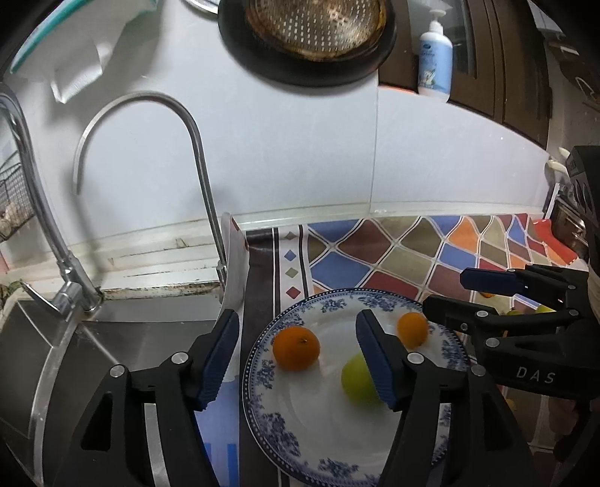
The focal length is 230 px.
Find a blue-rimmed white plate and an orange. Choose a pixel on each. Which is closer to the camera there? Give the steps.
Blue-rimmed white plate: pixel (326, 440), depth ≈ 13.7 cm
Orange: pixel (296, 347), depth ≈ 18.2 cm
Compare the depths: 13.7 < 18.2
Closer to the camera: blue-rimmed white plate
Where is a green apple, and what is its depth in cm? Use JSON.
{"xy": [357, 383], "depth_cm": 16.3}
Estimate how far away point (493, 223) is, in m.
0.36
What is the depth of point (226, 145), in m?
0.27
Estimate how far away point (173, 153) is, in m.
0.26
